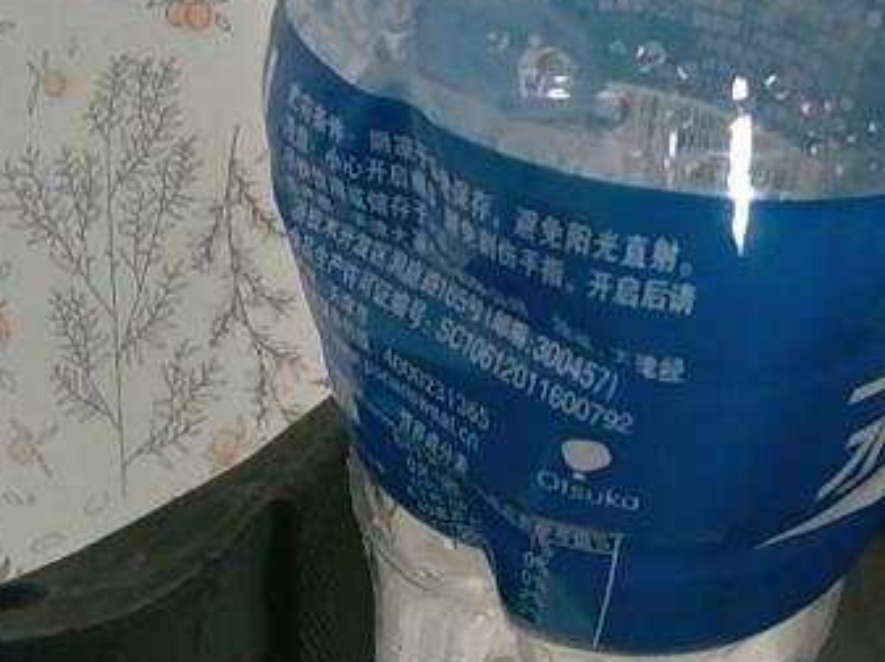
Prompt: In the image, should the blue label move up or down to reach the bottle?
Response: Up.

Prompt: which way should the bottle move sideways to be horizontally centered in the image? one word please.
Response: Left.

